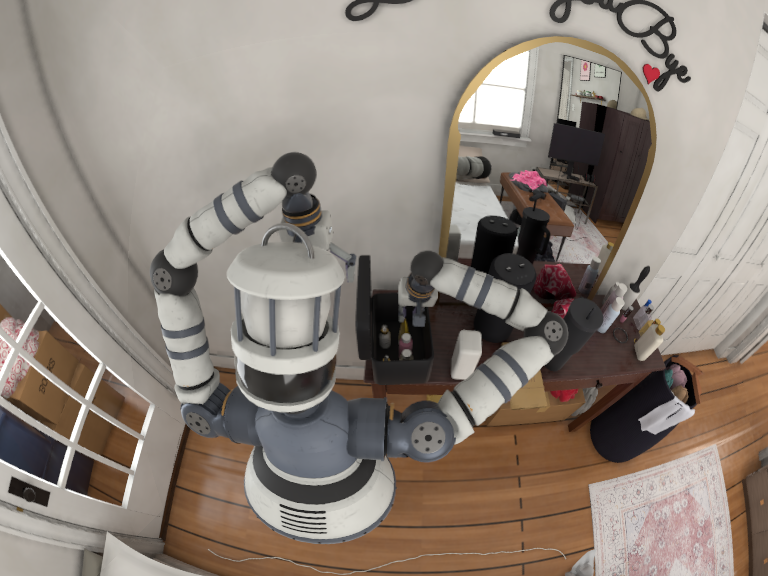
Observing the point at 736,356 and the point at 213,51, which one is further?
the point at 736,356

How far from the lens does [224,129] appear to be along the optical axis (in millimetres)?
725

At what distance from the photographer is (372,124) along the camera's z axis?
0.723 metres

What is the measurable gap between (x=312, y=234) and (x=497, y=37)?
22.99 inches

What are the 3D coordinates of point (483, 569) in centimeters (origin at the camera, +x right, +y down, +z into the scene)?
(44.7, 126.4, 103.2)

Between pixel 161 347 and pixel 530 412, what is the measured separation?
1.828 m

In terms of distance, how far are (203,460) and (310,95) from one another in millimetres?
1735

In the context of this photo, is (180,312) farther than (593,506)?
No

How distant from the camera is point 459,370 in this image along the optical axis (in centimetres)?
85.8

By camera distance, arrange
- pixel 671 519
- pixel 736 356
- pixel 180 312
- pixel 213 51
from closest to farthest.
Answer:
pixel 180 312, pixel 213 51, pixel 671 519, pixel 736 356

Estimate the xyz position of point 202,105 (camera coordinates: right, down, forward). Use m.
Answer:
(-0.473, -0.476, 0.667)

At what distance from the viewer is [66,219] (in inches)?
29.39

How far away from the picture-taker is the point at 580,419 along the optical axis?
53.17 inches

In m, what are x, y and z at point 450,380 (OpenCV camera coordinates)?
(0.192, 0.268, 0.906)

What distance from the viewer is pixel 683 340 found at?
5.022 ft

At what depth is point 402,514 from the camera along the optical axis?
1245 mm

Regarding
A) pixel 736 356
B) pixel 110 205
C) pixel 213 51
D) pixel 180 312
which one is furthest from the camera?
pixel 736 356

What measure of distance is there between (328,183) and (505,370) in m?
0.651

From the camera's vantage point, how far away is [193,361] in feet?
1.659

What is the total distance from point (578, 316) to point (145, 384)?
1724 millimetres

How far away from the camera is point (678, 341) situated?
1538mm

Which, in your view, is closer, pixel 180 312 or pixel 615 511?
pixel 180 312

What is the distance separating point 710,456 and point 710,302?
1.022 meters
